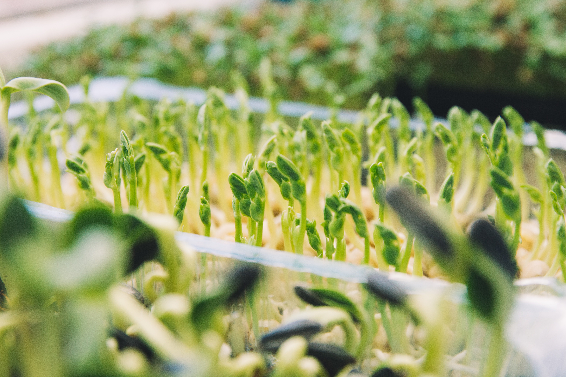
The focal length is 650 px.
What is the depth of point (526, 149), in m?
0.371
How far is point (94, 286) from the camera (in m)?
0.174
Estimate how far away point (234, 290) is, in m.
0.199
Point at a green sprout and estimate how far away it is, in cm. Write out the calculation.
Position in the image: (297, 195)
Endpoints: (288, 159), (301, 252)
Apparent span = sqrt((301 - 288)**2 + (252 - 159)**2) = 94 px
Physical span ~ 4.0 cm
Distance = focal length * physical span / apparent span = 650 * 4.0 / 94 = 27.7 cm
